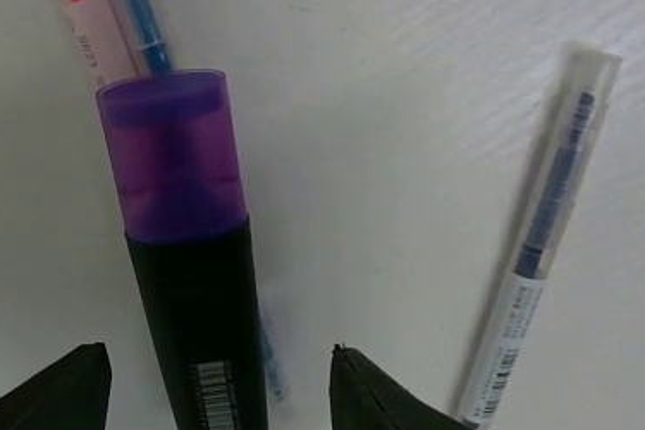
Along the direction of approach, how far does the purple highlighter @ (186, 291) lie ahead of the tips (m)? 0.013 m
